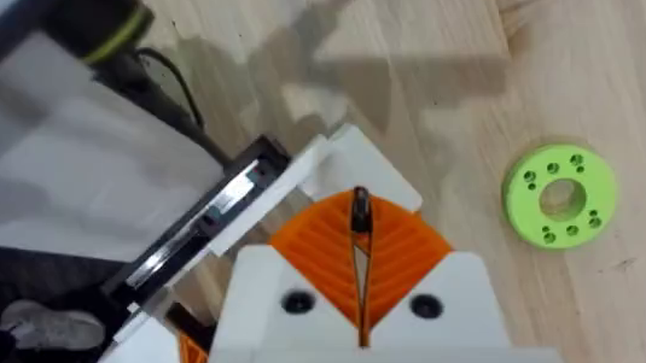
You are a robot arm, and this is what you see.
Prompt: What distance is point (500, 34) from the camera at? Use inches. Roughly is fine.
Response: 13 in.

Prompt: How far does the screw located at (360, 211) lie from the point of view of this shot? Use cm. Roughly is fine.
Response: 18 cm.

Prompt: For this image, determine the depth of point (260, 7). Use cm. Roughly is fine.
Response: 36 cm.

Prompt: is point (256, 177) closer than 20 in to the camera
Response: Yes.

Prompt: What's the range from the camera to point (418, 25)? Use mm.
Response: 347 mm.

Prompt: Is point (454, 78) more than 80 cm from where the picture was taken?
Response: No.

